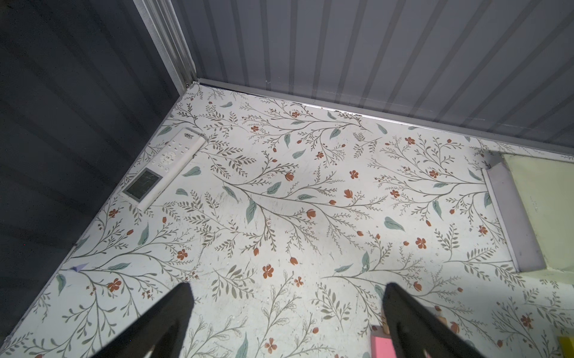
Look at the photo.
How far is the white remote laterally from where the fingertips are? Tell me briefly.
8.2 inches to the left, more or less.
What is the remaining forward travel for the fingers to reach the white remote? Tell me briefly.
10.1 inches forward.
